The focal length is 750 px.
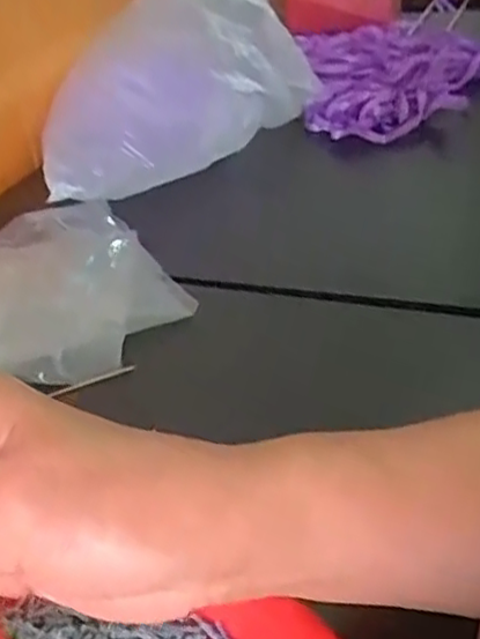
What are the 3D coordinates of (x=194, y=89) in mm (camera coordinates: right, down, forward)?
(-41, -206, 686)

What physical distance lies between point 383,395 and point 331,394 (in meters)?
0.038

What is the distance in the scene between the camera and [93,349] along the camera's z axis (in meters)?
0.491

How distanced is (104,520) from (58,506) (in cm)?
1.3

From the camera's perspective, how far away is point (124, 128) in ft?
2.204

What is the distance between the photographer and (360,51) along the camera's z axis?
2.778 ft

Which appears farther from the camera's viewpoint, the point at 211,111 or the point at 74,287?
the point at 211,111

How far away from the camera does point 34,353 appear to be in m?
0.485

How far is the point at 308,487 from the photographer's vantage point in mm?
236

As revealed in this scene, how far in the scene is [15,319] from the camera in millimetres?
511

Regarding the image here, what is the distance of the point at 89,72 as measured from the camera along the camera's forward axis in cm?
71.7

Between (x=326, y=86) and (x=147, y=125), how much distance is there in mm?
235

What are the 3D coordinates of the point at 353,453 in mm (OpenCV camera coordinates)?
(39, 47, 259)

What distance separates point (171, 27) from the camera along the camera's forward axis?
0.695m

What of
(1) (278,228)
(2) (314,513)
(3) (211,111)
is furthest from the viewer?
(1) (278,228)

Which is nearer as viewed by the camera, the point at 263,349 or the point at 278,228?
the point at 263,349

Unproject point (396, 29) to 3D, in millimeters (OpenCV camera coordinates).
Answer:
(172, -320, 854)

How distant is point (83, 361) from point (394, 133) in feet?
1.354

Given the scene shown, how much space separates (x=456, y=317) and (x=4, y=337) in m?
0.298

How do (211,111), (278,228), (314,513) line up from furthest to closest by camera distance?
(278,228) → (211,111) → (314,513)

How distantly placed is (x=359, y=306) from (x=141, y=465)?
0.321 metres

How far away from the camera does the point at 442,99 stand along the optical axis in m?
0.785

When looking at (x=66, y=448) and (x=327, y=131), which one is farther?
(x=327, y=131)
